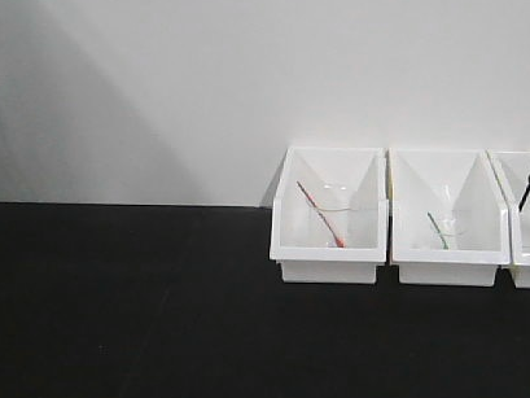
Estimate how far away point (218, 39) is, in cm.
96.1
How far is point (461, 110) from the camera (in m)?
0.992
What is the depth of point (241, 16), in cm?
94.7
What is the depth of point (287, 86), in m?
0.989
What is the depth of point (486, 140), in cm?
100.9
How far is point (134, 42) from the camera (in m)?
0.971
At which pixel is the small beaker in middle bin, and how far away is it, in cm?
(442, 230), 97.9 cm
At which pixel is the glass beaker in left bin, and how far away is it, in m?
(331, 204), 1.041 m
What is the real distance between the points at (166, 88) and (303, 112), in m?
0.218
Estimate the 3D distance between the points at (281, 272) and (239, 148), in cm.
24.8
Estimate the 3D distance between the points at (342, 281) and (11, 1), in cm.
64.2
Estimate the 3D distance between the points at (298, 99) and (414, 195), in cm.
24.4
